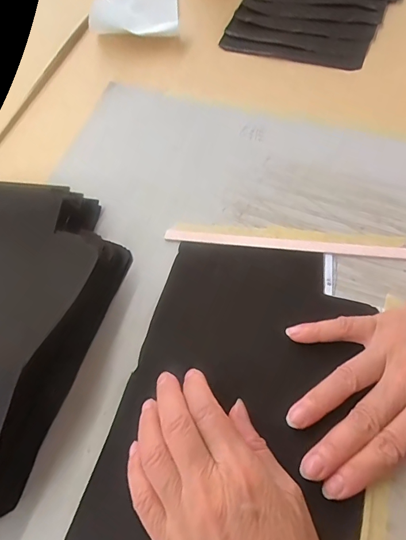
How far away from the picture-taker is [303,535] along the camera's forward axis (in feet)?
0.739

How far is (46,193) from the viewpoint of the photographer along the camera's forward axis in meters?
0.343

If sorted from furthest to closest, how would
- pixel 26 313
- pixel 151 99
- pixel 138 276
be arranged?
pixel 151 99 → pixel 138 276 → pixel 26 313

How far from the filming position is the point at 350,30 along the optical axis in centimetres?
46.3

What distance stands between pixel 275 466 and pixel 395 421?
0.267 feet

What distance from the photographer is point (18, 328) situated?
0.297m

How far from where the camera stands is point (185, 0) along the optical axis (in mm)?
528

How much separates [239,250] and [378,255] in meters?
0.115

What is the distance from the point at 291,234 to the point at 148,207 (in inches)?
5.34

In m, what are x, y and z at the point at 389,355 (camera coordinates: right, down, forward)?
(0.125, 0.057, 0.276)

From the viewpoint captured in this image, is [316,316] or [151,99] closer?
[316,316]

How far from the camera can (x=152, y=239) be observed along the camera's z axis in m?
0.369

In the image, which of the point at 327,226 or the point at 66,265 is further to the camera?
the point at 327,226

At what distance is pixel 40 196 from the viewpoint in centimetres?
34.0

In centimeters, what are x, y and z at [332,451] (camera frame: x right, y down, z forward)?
(8.2, 11.6, 26.5)

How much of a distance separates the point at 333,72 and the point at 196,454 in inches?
16.31

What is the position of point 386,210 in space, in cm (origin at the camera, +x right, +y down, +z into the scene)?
(16.2, -5.3, 35.9)

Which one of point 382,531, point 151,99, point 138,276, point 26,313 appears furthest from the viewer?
point 151,99

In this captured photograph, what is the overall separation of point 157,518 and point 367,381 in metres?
0.156

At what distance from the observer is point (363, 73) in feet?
1.463

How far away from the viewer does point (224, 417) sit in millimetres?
252

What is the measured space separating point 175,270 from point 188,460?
6.28 inches

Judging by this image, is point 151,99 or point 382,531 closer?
point 382,531
